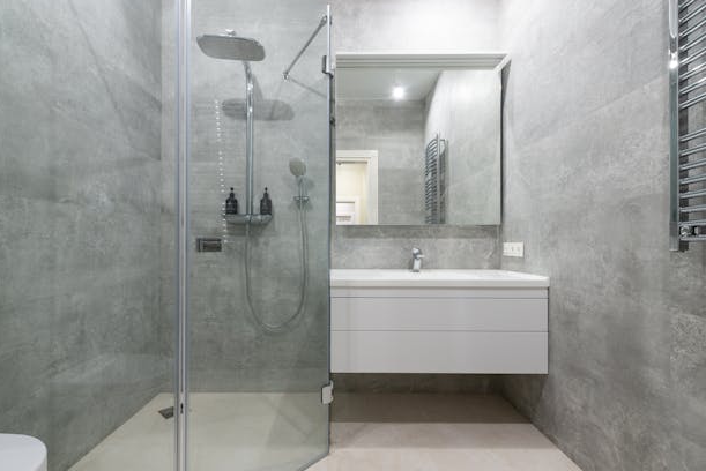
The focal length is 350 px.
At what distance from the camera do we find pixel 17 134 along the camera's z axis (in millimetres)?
1018

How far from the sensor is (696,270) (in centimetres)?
103

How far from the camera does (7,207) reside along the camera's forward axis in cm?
100

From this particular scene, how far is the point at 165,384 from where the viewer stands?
1.01 meters

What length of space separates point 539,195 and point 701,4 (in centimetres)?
87

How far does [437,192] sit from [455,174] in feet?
0.47

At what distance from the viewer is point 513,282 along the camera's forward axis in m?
1.60

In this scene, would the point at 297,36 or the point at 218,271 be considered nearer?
the point at 218,271

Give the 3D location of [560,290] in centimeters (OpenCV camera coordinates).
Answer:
(90, 24, 158)

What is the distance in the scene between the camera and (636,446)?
3.98 feet

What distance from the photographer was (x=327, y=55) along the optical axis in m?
1.62

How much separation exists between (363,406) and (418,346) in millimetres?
659

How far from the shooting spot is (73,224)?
103 cm

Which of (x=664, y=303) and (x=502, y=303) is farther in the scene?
(x=502, y=303)

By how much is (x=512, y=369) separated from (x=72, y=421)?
167 cm

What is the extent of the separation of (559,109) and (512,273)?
0.84m

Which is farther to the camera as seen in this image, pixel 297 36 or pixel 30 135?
pixel 297 36

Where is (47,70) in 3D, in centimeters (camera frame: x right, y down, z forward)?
(-94, -51, 105)

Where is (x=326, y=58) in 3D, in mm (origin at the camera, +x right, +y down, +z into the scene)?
(-127, -804, 1616)

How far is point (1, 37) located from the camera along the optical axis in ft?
3.28

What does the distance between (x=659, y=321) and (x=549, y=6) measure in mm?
1443
